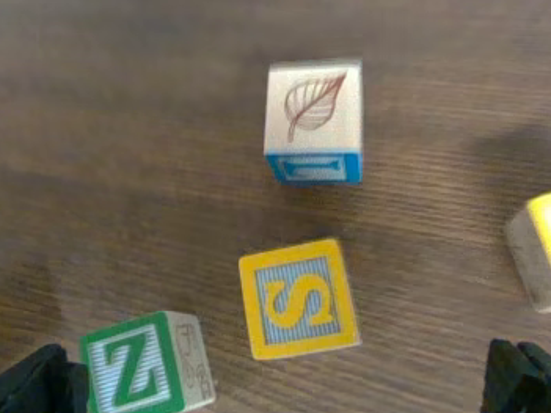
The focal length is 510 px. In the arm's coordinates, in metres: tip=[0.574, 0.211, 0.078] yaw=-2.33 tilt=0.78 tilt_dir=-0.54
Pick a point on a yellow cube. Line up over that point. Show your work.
Yellow cube: pixel (295, 286)
Where the gripper would land: (310, 371)
Offset right in the image ≈ 0.001 m
Offset up in the image ≈ 0.024 m
Image right, in the arm's axes = (cos(yaw), sin(yaw)) = (cos(-2.33), sin(-2.33)) = (-0.688, -0.725)
Image up, in the arm's axes = (-sin(yaw), cos(yaw)) = (0.725, -0.688)
Move = offset right × image right + offset up × image up = 0.001 × (-0.688, -0.725) + 0.024 × (0.725, -0.688) = (0.017, -0.017) m
Goal = tip + move = (0.574, 0.211) + (0.017, -0.017) = (0.591, 0.194) m
Distance to move = √(0.017² + (-0.017)²) = 0.024 m
Lined up already (within 0.02 m)? 0.024 ≥ 0.02, so no
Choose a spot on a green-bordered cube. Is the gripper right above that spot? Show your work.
Green-bordered cube: pixel (145, 355)
Where the gripper would land: (310, 371)
Offset right in the image ≈ -0.045 m
Offset up in the image ≈ 0.004 m
Image right, in the arm's axes = (cos(yaw), sin(yaw)) = (cos(-2.33), sin(-2.33)) = (-0.688, -0.725)
Image up, in the arm's axes = (-sin(yaw), cos(yaw)) = (0.725, -0.688)
Move = offset right × image right + offset up × image up = -0.045 × (-0.688, -0.725) + 0.004 × (0.725, -0.688) = (0.034, 0.030) m
Goal = tip + move = (0.574, 0.211) + (0.034, 0.030) = (0.608, 0.241) m
Distance to move = √(0.034² + 0.030²) = 0.045 m
Lined up (within 0.02 m)? 0.045 ≥ 0.02, so no
